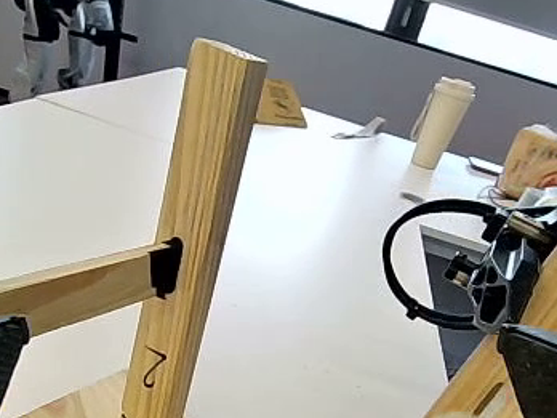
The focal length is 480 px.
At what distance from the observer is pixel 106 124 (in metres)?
0.819

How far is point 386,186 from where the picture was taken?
926 mm

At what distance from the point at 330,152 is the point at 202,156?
82.5 cm

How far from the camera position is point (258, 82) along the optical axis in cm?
21.5

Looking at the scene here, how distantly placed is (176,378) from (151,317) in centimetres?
3.7

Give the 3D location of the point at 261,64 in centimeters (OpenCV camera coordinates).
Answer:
(-0.7, -5.8, 21.3)

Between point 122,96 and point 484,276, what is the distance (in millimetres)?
912

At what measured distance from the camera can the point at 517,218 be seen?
0.213 meters

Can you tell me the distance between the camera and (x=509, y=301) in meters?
0.169

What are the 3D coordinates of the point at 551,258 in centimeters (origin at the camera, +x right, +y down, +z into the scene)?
(9.7, 1.8, 17.3)

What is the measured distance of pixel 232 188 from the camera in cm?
22.9

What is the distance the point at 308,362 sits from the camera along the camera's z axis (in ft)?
1.297

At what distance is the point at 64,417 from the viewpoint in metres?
0.272

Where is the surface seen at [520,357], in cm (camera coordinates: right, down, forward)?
(4.4, 2.7, 8.5)

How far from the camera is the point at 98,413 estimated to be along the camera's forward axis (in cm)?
27.9
